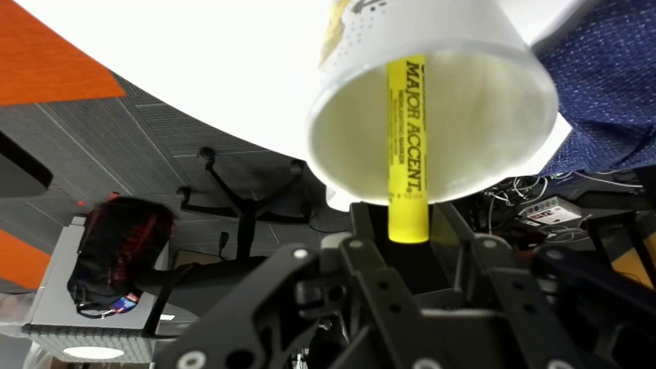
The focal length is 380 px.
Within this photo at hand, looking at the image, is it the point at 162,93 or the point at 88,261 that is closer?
the point at 162,93

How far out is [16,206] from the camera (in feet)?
6.211

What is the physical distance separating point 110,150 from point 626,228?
2696 mm

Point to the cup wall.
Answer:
(482, 113)

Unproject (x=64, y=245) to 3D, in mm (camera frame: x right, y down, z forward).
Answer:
(-1322, 299, 1870)

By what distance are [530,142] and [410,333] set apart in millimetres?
105

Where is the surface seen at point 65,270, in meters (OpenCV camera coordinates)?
(-1.269, 0.408, 1.799)

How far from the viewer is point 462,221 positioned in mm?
147

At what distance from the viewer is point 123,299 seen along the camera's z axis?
5.474 feet

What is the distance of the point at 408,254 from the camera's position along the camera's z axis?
156.0 cm

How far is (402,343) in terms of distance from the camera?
7.5 cm

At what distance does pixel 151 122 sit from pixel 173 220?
31.29 inches

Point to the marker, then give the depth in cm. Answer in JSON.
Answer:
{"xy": [407, 149], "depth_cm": 15.9}

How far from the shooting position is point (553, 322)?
0.084 metres

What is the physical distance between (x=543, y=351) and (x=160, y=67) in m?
0.226

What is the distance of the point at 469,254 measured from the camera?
12.6 cm

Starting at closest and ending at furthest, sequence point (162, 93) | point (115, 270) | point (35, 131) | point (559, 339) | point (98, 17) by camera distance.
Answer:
point (559, 339), point (98, 17), point (162, 93), point (35, 131), point (115, 270)

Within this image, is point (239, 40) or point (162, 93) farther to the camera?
point (162, 93)

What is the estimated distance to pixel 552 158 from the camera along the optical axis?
1.018 ft
